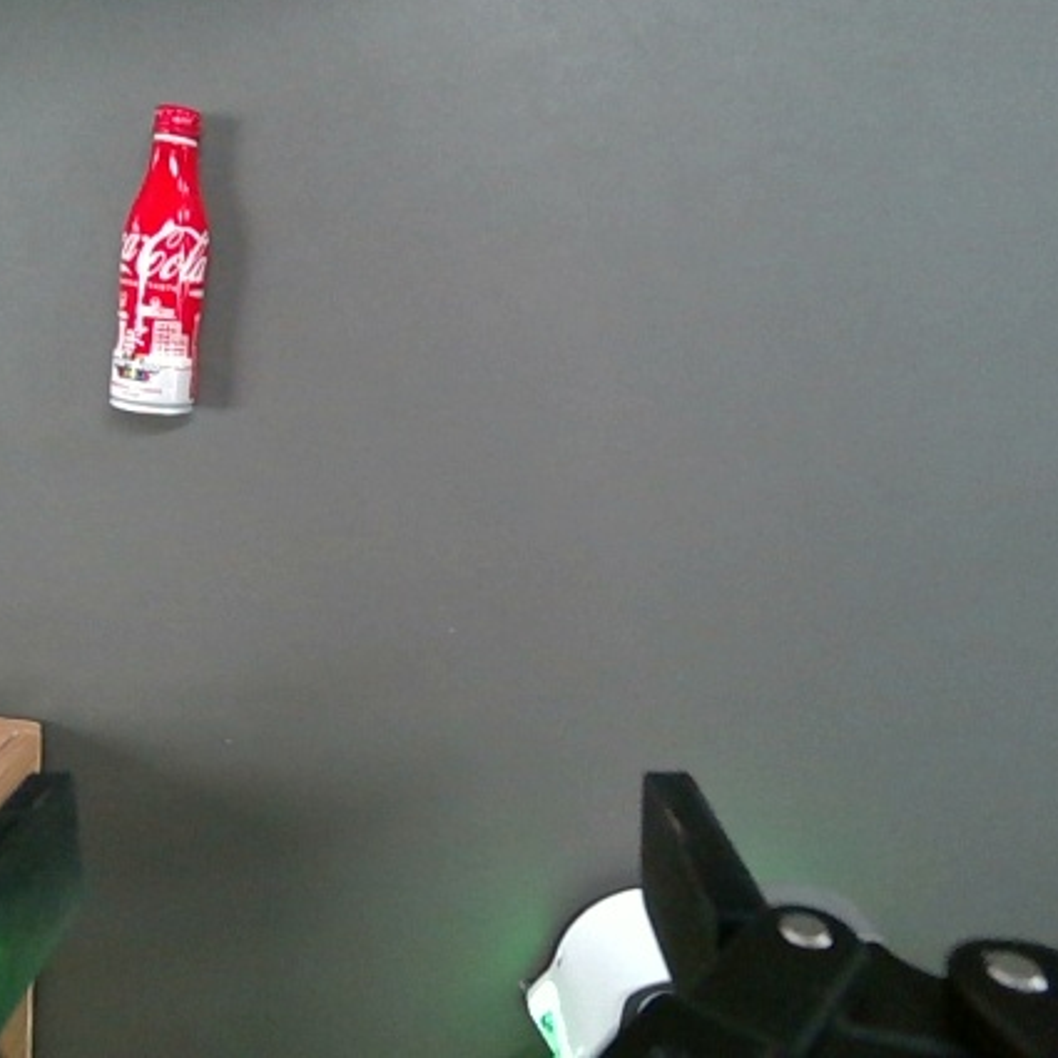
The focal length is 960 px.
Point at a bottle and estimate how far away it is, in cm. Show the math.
Position in the image: (163, 235)
Edges: (150, 410), (178, 105)
Apparent size = √((178 − 150)² + (410 − 105)²) = 306 px
Actual size ≈ 18.5 cm
Depth = focal length × actual size ÷ apparent size = 960 × 18.5 ÷ 306 = 58.0 cm
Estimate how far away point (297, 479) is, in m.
0.648
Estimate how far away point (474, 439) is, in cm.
64.4
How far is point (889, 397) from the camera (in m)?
0.641
